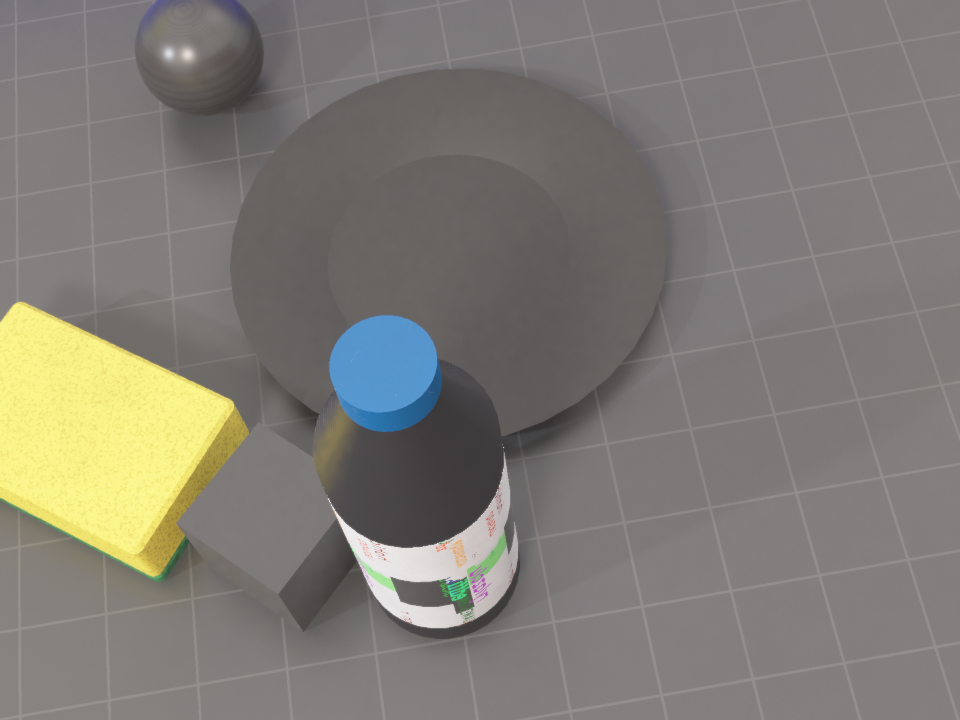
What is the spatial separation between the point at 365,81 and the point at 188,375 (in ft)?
0.539

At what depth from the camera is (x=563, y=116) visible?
617mm

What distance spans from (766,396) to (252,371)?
0.693 ft

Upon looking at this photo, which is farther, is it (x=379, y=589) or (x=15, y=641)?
(x=15, y=641)

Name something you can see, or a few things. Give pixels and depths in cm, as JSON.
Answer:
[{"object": "sponge", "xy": [105, 440], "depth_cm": 53.7}, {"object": "plate", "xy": [454, 237], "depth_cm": 60.4}]

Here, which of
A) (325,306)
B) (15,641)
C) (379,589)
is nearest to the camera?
(379,589)

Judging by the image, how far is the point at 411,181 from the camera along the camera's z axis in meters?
0.618

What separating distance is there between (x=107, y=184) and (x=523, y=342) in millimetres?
208

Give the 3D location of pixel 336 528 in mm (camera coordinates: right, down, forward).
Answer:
(-52, 61, 508)

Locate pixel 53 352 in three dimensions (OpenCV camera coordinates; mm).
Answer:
(-169, -3, 556)

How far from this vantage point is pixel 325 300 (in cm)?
59.2

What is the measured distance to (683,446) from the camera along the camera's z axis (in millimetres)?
557

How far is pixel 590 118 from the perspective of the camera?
614mm

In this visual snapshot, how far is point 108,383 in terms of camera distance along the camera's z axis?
548mm

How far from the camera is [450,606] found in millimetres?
494

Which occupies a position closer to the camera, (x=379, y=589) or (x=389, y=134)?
(x=379, y=589)

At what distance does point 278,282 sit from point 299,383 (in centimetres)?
5.0

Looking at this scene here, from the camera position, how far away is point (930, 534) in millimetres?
533
